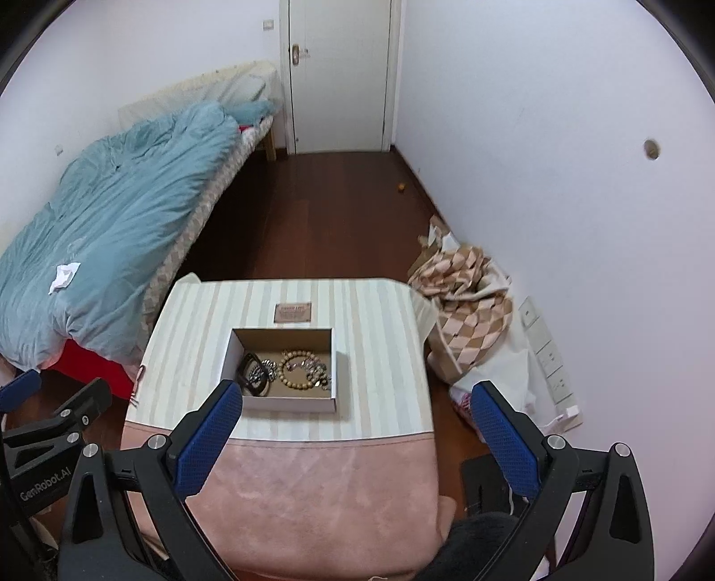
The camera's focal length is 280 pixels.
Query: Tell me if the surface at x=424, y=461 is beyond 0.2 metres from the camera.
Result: Yes
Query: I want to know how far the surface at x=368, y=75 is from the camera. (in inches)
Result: Depth: 65.8 inches.
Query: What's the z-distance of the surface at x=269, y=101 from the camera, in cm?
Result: About 157.9 centimetres.
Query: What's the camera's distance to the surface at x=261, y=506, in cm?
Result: It's about 31.6 centimetres away.
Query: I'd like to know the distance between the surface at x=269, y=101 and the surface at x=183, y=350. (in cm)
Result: About 197.0 centimetres apart.
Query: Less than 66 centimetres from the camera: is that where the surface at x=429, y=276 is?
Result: No
